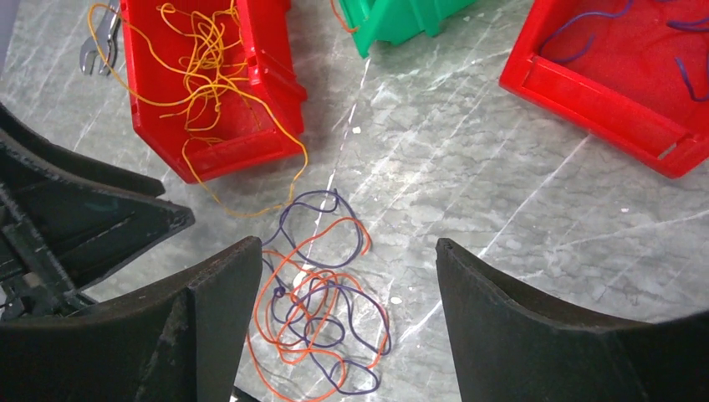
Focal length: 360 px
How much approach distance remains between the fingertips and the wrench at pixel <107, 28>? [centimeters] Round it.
33 cm

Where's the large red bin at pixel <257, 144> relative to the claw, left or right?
Left

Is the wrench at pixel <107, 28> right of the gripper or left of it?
Left

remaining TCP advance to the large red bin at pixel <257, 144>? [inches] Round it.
5 in

